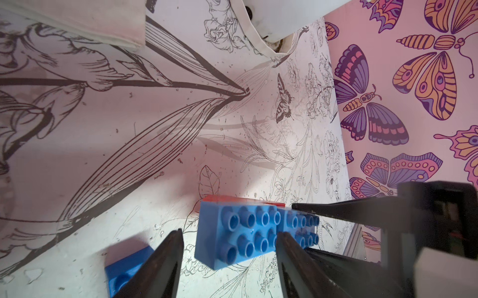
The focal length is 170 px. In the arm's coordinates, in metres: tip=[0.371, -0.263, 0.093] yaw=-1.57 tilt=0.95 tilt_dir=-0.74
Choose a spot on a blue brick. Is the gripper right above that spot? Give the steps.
Blue brick: at (236, 229)
Spot straight below the gripper: (229, 240)
Gap right in the image ≈ 0.004 m
Gap up in the image ≈ 0.006 m
Image right, in the arm's axes = (cos(yaw), sin(yaw)) = (cos(-1.57), sin(-1.57)) = (0.001, -1.000)
Image up, in the arm's axes = (-sin(yaw), cos(yaw)) = (1.000, 0.001)
Move = gap right × image right + gap up × image up = 0.004 × (0.001, -1.000) + 0.006 × (1.000, 0.001) = (0.006, -0.004) m
New position = tip + move = (0.371, -0.263) + (0.006, -0.004) = (0.377, -0.267) m
Distance to move = √(0.006² + (-0.004)²) = 0.007 m
Lined up (within 0.02 m)? 0.007 < 0.02, so yes
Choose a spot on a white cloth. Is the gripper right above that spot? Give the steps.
White cloth: at (105, 21)
Spot straight below the gripper: (229, 240)
Gap right in the image ≈ -0.064 m
Gap up in the image ≈ 0.145 m
Image right, in the arm's axes = (cos(yaw), sin(yaw)) = (cos(-1.57), sin(-1.57)) = (0.001, -1.000)
Image up, in the arm's axes = (-sin(yaw), cos(yaw)) = (1.000, 0.001)
Move = gap right × image right + gap up × image up = -0.064 × (0.001, -1.000) + 0.145 × (1.000, 0.001) = (0.145, 0.064) m
New position = tip + move = (0.371, -0.263) + (0.145, 0.064) = (0.516, -0.199) m
Distance to move = √(0.145² + 0.064²) = 0.158 m
Lined up (within 0.02 m)? 0.158 ≥ 0.02, so no
